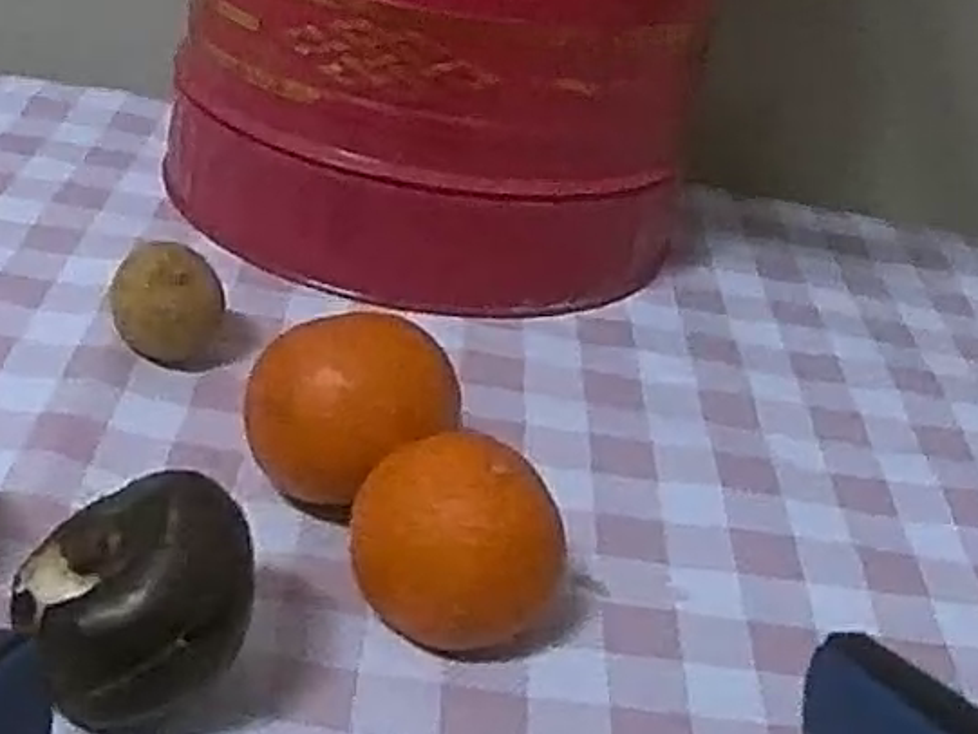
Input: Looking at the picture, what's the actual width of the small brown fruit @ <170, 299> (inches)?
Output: 1.1 inches
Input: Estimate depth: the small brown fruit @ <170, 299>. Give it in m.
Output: 0.295 metres
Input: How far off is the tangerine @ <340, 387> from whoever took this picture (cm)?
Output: 24.8 centimetres
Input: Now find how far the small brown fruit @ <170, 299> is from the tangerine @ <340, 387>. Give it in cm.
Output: 6.4 centimetres
